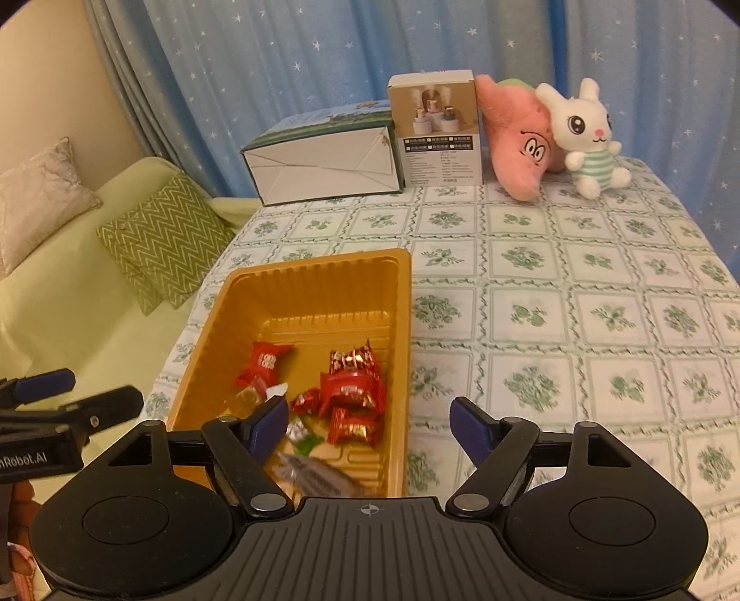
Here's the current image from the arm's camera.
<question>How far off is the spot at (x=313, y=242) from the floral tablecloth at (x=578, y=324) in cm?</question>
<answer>About 37.7 cm</answer>
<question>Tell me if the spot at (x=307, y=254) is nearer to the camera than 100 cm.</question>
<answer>Yep</answer>
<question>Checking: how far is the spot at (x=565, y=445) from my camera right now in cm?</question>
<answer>About 7.9 cm</answer>
